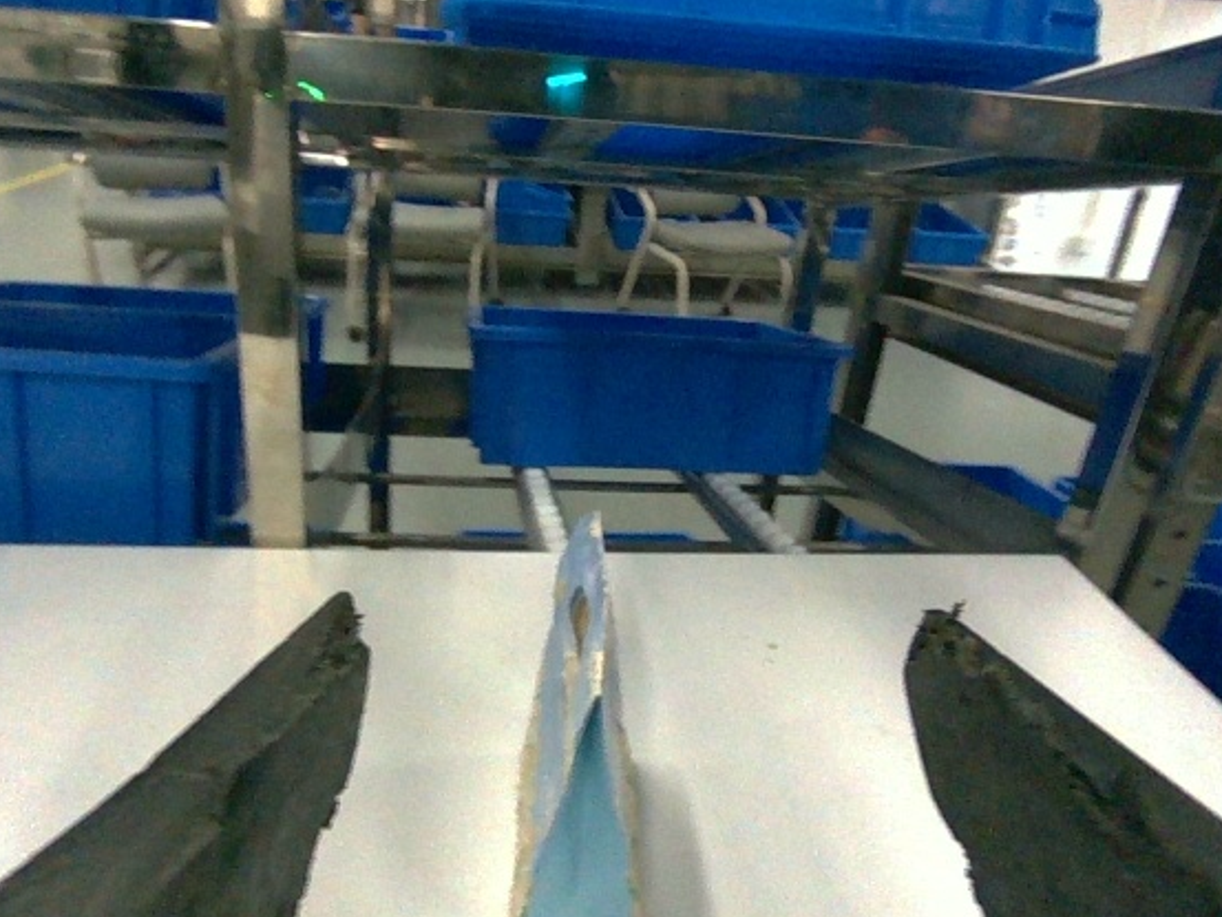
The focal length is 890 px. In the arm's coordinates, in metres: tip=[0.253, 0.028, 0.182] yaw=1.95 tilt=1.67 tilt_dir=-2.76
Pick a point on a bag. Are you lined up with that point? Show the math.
Bag: pixel (575, 759)
Going straight down, the gripper lands: below the picture
Gap right in the picture ≈ 0.005 m
Gap up in the picture ≈ 0.170 m
Picture right, in the arm's axes = (cos(yaw), sin(yaw)) = (cos(1.95), sin(1.95)) = (-0.370, 0.929)
Picture up, in the arm's axes = (-sin(yaw), cos(yaw)) = (-0.929, -0.370)
Move = gap right × picture right + gap up × picture up = 0.005 × (-0.370, 0.929) + 0.170 × (-0.929, -0.370) = (-0.160, -0.058) m
Target = tip + move = (0.253, 0.028) + (-0.160, -0.058) = (0.093, -0.030) m
Length of the move = √((-0.160)² + (-0.058)²) = 0.170 m
Lined up (within 0.02 m)? 0.170 ≥ 0.02, so no
